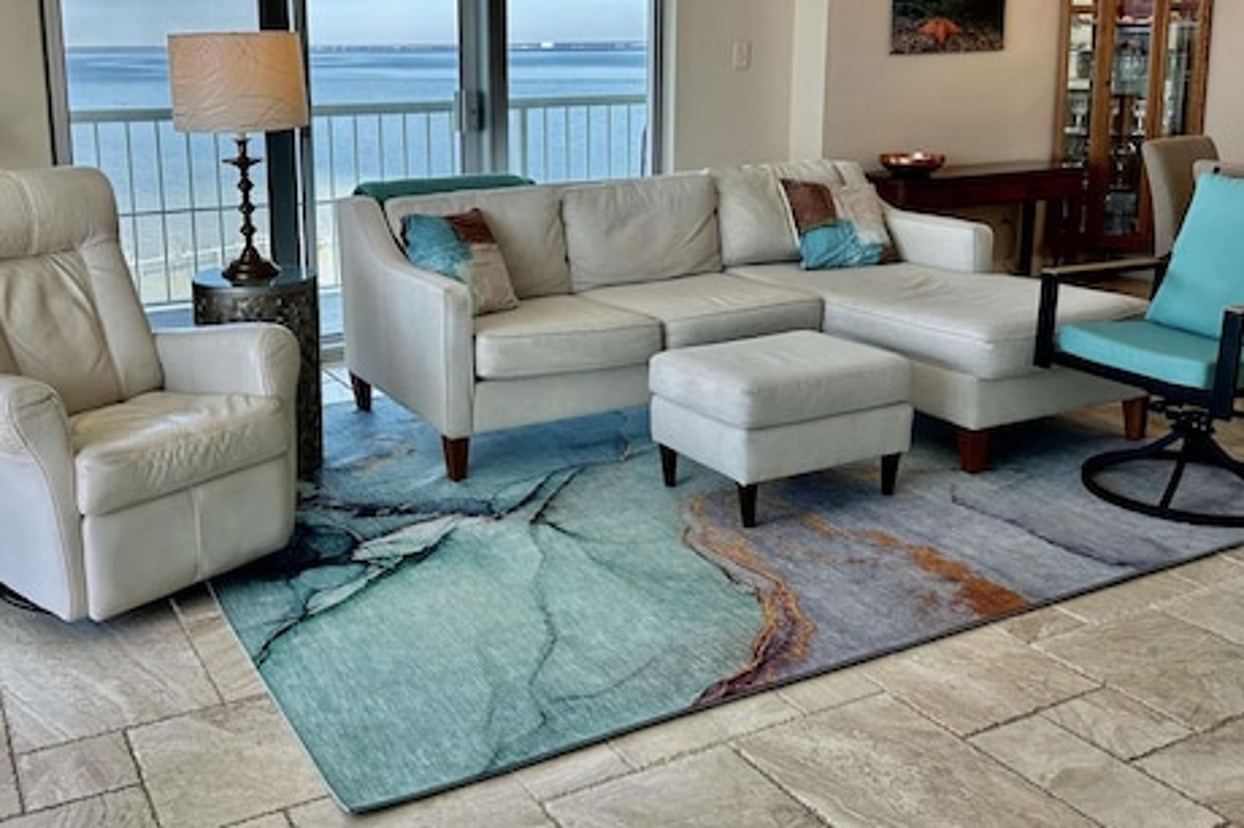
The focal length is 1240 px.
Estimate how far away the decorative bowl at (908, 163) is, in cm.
610.5
